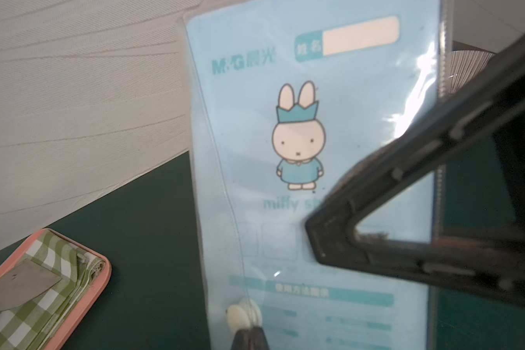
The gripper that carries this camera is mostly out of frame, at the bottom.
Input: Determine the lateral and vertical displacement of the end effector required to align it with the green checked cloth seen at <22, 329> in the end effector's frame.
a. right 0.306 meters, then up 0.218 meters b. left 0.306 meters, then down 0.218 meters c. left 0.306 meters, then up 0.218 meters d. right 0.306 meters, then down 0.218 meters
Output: b. left 0.306 meters, then down 0.218 meters
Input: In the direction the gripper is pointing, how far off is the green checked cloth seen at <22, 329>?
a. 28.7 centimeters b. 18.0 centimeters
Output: b. 18.0 centimeters
